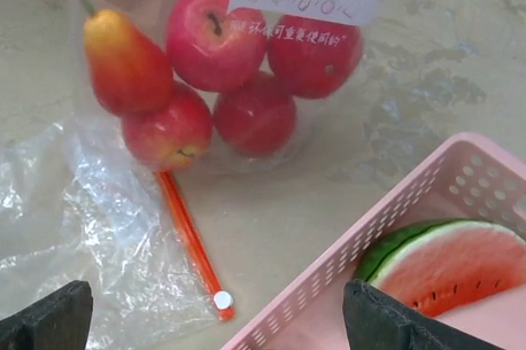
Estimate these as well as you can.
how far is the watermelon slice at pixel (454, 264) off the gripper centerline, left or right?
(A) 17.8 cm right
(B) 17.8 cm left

A

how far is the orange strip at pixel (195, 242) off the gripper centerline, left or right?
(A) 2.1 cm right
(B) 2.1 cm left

B

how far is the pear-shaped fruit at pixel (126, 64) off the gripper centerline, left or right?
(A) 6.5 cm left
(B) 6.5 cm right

A

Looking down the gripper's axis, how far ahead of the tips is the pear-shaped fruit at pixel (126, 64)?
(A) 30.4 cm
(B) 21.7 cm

B

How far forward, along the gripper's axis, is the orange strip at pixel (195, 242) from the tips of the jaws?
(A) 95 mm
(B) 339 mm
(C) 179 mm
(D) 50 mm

C

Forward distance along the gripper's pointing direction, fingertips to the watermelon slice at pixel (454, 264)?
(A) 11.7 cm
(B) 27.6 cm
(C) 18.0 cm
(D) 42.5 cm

A

